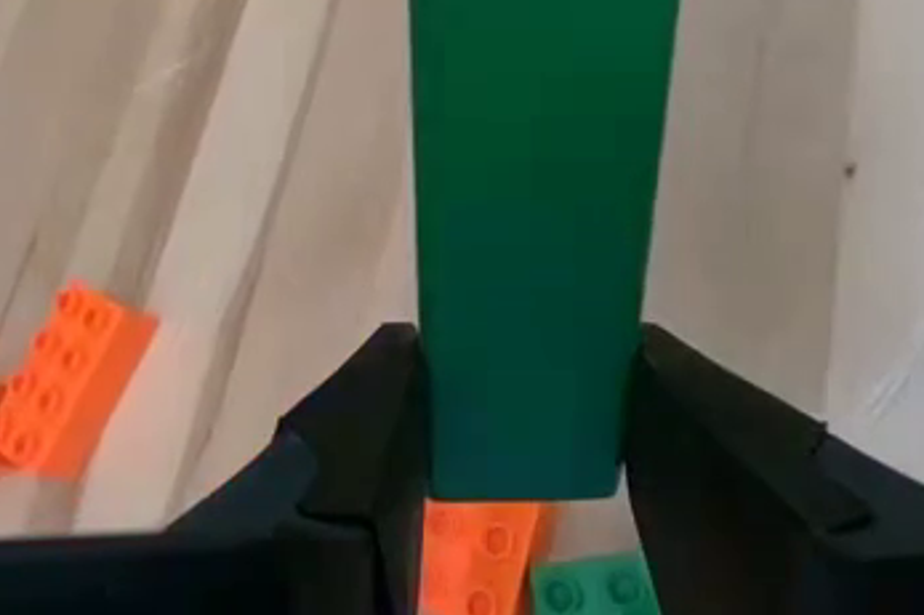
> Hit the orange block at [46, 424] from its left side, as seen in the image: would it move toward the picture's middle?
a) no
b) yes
b)
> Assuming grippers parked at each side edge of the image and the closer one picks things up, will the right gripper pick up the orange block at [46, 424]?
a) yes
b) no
b)
